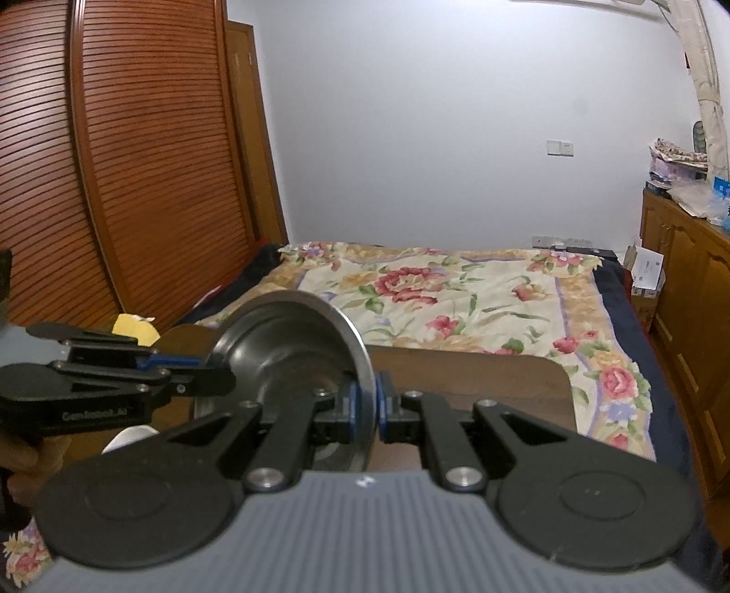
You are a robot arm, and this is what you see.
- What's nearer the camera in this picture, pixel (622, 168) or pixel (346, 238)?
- pixel (622, 168)
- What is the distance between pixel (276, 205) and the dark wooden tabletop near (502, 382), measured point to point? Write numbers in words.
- eight feet
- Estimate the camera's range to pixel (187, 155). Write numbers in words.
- three feet
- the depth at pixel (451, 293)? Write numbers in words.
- four feet
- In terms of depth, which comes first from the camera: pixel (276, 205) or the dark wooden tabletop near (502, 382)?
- the dark wooden tabletop near (502, 382)
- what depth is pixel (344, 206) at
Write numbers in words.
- eight feet
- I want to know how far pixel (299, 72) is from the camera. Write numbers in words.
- six feet
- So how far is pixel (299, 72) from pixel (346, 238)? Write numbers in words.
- four feet
